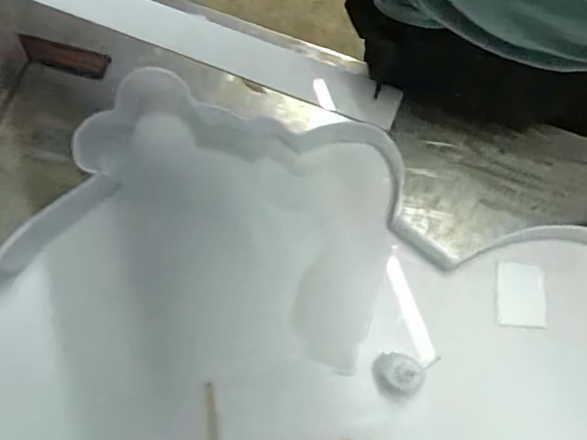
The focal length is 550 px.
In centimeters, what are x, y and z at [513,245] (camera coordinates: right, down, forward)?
(22.9, 2.6, 55.3)

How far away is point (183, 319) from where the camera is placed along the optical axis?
582 millimetres

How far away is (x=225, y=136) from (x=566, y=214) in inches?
14.97

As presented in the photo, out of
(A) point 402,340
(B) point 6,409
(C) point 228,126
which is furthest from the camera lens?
(B) point 6,409

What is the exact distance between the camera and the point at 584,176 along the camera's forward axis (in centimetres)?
55.4

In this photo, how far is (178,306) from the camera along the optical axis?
587 mm

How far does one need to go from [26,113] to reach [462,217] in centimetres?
49.5

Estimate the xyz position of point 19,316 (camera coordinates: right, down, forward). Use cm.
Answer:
(-38.8, 13.3, 86.6)

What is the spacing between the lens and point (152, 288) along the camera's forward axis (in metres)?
0.589

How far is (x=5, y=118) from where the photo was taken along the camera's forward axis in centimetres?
64.1

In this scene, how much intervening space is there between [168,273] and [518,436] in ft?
1.248

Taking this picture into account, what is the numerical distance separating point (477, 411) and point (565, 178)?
25.7 centimetres

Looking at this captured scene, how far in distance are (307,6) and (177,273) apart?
1.195 metres

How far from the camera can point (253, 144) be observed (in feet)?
2.066

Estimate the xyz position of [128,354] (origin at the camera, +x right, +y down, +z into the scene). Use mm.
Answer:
(-155, 126, 567)

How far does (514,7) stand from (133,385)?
1.543 ft

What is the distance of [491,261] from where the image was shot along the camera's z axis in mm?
553

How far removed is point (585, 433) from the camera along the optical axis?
1.689 feet

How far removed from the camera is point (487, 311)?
54.6 cm

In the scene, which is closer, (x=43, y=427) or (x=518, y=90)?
(x=518, y=90)

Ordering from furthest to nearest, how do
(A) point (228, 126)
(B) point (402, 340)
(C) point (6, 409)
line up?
(C) point (6, 409) > (A) point (228, 126) > (B) point (402, 340)

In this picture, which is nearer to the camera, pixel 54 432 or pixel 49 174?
pixel 49 174

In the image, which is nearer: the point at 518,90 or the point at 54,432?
the point at 518,90
